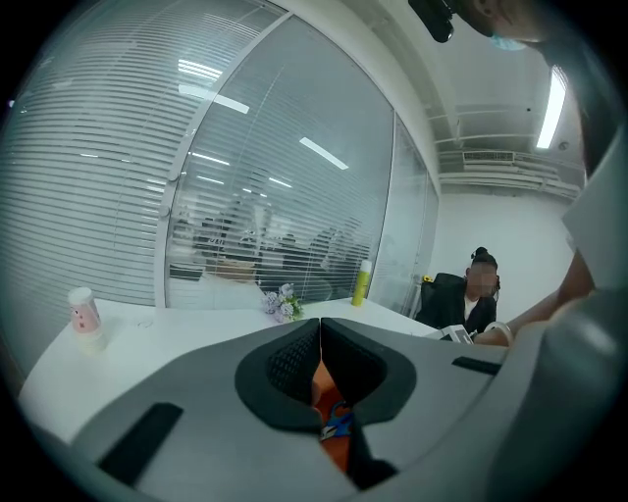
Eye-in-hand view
depth of the spot at pixel (451,287) ... 78.8 centimetres.
depth of the spot at pixel (377,204) ... 87.8 centimetres.
depth of the spot at pixel (437,307) ... 83.3 centimetres.
